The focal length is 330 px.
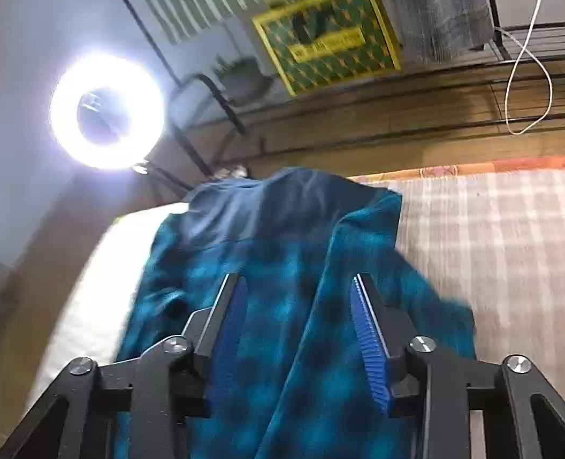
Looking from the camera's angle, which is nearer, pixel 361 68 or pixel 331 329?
pixel 331 329

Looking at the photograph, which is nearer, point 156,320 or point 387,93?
point 156,320

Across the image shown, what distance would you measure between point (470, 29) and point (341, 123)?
0.579 metres

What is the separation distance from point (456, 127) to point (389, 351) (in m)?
0.952

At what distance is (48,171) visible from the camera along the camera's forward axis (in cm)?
214.7

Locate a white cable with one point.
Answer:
[531, 56]

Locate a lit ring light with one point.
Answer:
(108,112)

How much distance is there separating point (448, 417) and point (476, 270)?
30.3 cm

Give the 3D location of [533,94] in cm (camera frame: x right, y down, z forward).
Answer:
(79.5, -41.0, 74.5)

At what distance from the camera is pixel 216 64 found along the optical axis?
1040mm

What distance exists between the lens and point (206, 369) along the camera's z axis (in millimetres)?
74

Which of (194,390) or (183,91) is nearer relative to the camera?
(194,390)

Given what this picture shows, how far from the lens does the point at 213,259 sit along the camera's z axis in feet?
1.495

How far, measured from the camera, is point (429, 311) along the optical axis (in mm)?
257

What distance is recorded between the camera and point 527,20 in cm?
72.8

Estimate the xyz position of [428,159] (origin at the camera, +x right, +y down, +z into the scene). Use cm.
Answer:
(39.4, -18.4, 80.8)

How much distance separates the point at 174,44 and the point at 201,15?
0.151 meters

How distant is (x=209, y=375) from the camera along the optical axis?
0.074m

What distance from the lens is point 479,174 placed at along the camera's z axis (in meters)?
0.367

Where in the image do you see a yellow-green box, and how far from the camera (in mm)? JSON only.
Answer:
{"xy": [327, 40], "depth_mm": 744}
